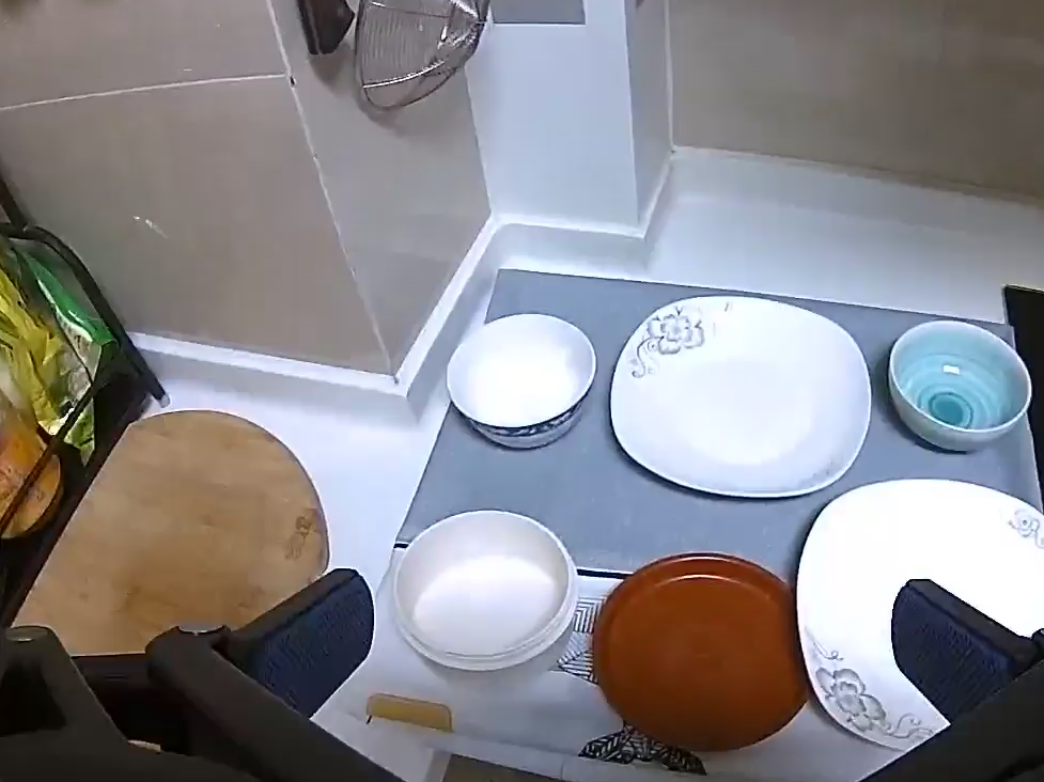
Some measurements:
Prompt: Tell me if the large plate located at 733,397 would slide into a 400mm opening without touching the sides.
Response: Yes.

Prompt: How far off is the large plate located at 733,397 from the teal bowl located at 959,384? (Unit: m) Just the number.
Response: 0.201

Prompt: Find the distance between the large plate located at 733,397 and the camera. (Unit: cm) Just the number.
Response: 66.9

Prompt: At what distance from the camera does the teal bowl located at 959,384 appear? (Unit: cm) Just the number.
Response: 66.3

